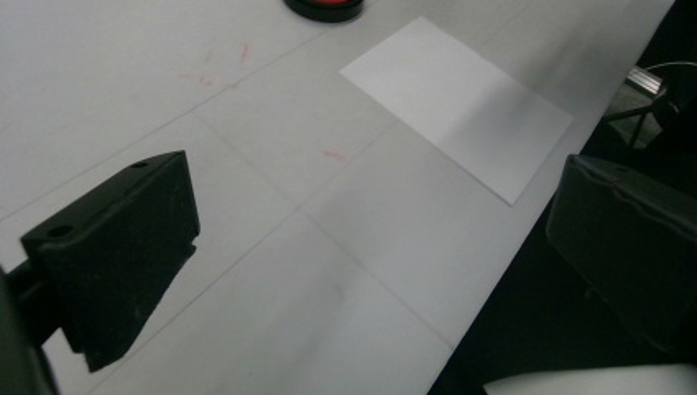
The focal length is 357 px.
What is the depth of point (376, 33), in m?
0.277
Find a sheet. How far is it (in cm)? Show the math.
Position in the image: (455, 103)
Opposite edges: (377, 44), (543, 162)
Size in pixels = √((543 − 377)² + (162 − 44)²) = 204 px
True size ≈ 14.6 cm
Depth = focal length × true size / size in pixels = 357 × 14.6 / 204 = 25.6 cm
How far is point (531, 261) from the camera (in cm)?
21.6
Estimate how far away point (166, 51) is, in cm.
23.3
